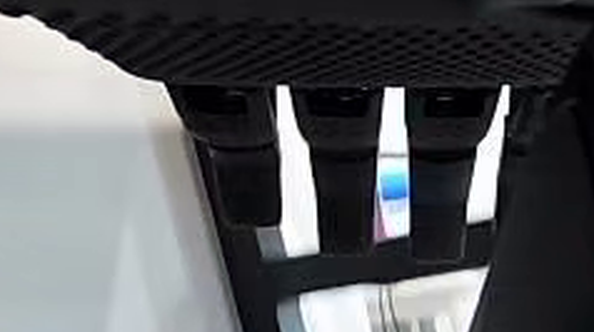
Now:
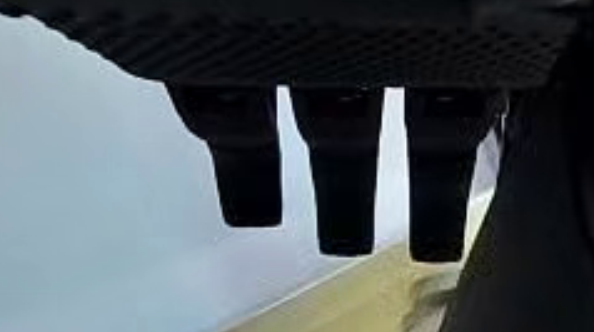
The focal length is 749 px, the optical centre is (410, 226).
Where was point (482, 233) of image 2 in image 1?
on the gripper
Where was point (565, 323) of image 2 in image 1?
on the gripper
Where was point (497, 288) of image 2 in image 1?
on the gripper
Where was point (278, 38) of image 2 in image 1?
on the gripper
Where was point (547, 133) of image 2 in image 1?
on the gripper
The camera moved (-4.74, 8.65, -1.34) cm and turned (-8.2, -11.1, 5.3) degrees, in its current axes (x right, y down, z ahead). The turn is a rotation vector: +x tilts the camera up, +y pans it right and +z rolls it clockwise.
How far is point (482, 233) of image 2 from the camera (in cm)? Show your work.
Same point in image 1: it moves with the camera, so can't triangulate
Estimated depth ≈ 7.3 cm
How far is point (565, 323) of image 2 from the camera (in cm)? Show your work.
Same point in image 1: it moves with the camera, so can't triangulate
Estimated depth ≈ 6.4 cm
